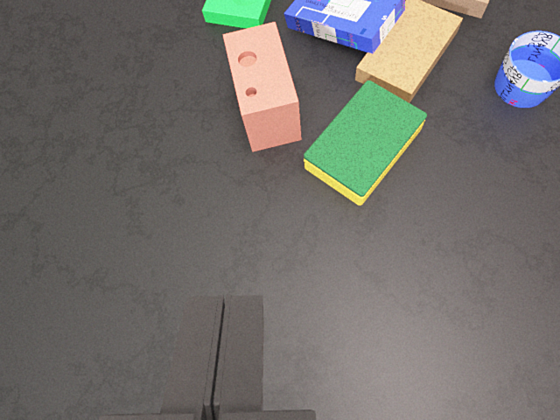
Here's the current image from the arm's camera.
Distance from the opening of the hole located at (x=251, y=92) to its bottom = 1.0 centimetres
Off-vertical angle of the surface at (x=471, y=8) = 0°
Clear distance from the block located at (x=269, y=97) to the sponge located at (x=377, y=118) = 2.0 centimetres
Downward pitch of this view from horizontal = 69°
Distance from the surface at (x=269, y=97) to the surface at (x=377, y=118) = 9.8 centimetres
